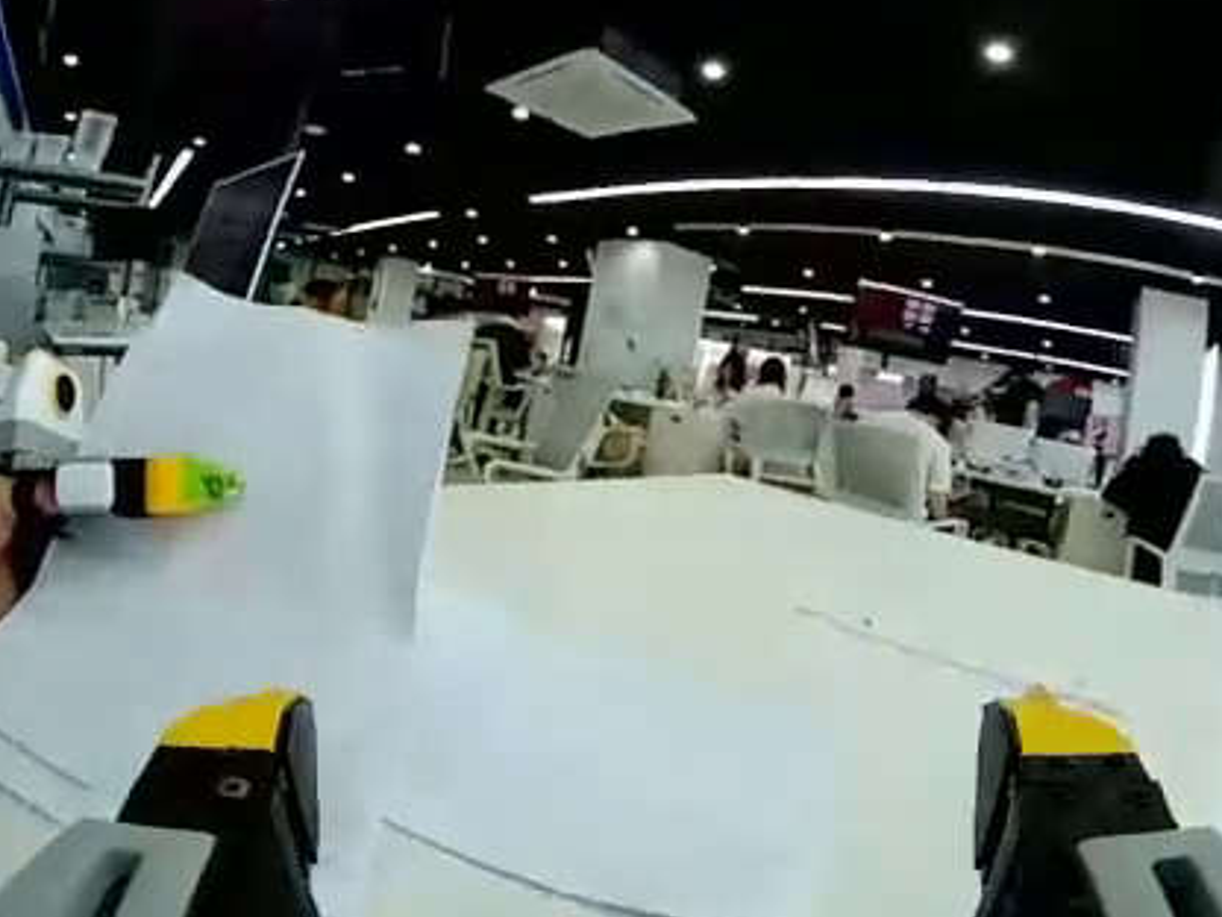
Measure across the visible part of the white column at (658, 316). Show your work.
Actual size: about 96.4 cm
Endpoints: (589, 305), (699, 324)
Apparent size = sqrt((699 - 589)^2 + (324 - 305)^2) = 112 px
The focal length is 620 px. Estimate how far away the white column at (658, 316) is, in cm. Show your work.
Depth = focal length * actual size / apparent size = 620 * 96.4 / 112 = 533.6 cm
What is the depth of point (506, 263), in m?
5.145
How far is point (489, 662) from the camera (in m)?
0.336
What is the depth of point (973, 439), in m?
3.307
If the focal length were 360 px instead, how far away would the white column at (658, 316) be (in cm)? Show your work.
Depth = focal length * actual size / apparent size = 360 * 96.4 / 112 = 309.9 cm
